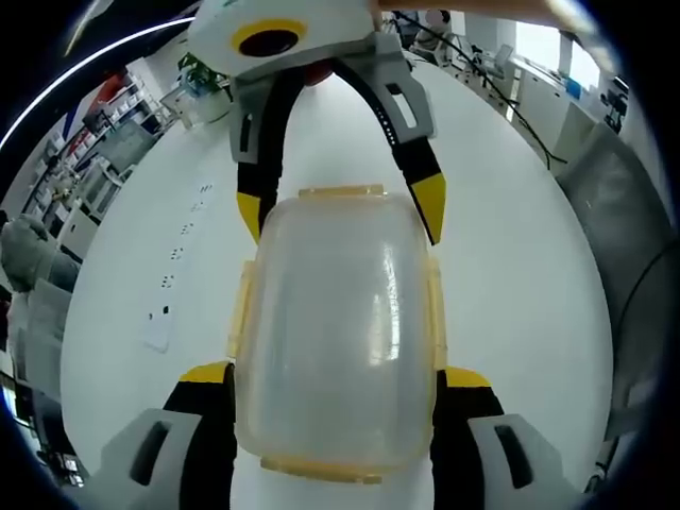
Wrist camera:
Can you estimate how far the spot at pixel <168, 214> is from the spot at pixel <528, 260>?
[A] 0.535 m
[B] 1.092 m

[A] 0.535 m

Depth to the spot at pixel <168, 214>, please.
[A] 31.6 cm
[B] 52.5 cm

[A] 31.6 cm

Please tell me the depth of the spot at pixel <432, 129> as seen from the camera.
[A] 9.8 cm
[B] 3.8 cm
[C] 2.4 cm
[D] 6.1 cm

[A] 9.8 cm

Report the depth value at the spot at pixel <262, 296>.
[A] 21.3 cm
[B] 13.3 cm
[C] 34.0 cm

[B] 13.3 cm

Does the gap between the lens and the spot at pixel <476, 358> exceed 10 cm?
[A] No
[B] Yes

[B] Yes

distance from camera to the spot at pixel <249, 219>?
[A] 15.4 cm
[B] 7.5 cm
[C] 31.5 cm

[A] 15.4 cm

